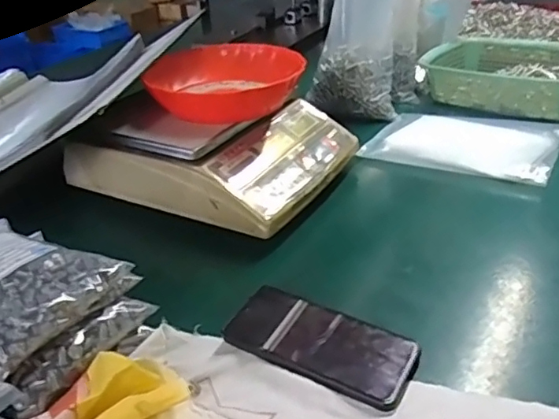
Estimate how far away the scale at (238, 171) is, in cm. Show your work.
Opposite edges: (69, 185), (349, 131)
Real size parallel to the image plane ≈ 39.6 cm
Size in pixels = √((349 − 69)² + (185 − 131)²) = 285 px
Focal length ≈ 560 px
Depth = focal length × real size ÷ size in pixels = 560 × 39.6 ÷ 285 = 77.8 cm
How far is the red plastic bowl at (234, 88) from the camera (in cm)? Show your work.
Opposite edges: (141, 81), (298, 81)
Real size parallel to the image plane ≈ 21.4 cm
Size in pixels = 298 − 141 = 157 px
Depth = focal length × real size ÷ size in pixels = 560 × 21.4 ÷ 157 = 76.3 cm
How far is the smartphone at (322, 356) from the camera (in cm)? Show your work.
Opposite edges: (239, 309), (410, 381)
Real size parallel to the image plane ≈ 16.2 cm
Size in pixels = √((410 − 239)² + (381 − 309)²) = 186 px
Depth = focal length × real size ÷ size in pixels = 560 × 16.2 ÷ 186 = 48.8 cm
